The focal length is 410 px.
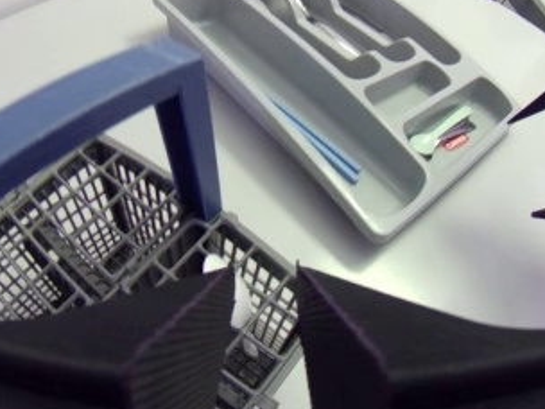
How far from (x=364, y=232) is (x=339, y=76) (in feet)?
0.512

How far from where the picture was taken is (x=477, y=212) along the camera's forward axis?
0.354 meters

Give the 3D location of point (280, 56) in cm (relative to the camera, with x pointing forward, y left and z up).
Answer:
(40.6, -0.9, 15.5)

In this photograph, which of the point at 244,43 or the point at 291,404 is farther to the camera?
the point at 244,43

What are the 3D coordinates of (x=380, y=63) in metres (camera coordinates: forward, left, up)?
(0.386, -0.111, 0.142)

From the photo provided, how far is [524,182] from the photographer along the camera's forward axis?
38.6 cm

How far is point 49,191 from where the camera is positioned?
18.3 cm

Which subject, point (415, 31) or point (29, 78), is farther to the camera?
point (415, 31)

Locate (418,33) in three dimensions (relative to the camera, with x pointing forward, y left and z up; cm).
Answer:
(46.3, -18.8, 21.6)

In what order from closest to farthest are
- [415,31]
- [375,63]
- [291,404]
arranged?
1. [291,404]
2. [375,63]
3. [415,31]

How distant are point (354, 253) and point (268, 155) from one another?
11.6 cm

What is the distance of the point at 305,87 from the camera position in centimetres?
39.8

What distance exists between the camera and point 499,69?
511 mm

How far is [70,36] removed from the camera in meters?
0.433

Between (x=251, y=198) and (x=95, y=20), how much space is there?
33.9 centimetres

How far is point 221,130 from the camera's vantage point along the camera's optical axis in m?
0.371

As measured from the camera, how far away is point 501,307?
0.984ft

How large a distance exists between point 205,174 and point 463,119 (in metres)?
0.376

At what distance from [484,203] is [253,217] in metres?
0.226

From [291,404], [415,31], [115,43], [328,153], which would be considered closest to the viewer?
[291,404]

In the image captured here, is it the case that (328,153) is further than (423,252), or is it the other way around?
(328,153)

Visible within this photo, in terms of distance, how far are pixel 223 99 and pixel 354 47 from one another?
190mm

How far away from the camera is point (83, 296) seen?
0.146 m
